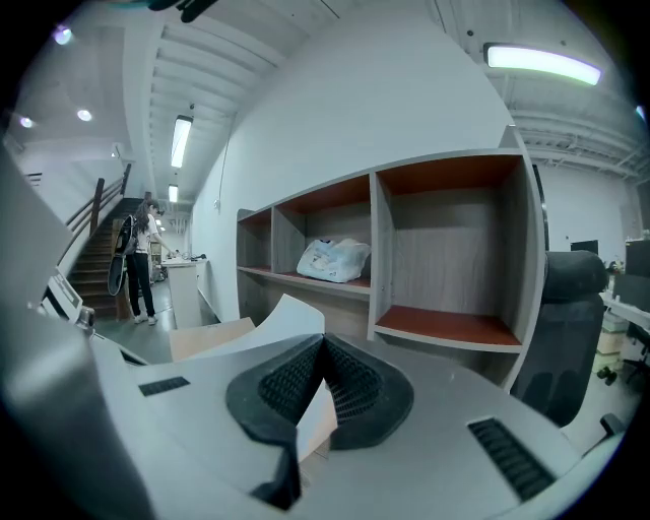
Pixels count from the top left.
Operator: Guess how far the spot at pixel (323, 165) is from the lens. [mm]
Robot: 489 millimetres.
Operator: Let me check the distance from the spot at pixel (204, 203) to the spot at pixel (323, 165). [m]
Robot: 2.50 metres.
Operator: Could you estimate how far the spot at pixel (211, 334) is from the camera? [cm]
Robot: 45 centimetres.
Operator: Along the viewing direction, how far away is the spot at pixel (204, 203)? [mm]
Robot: 2007 millimetres.
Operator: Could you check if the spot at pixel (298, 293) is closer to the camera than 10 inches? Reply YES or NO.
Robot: NO.
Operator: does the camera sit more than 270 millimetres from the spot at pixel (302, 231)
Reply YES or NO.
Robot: YES.
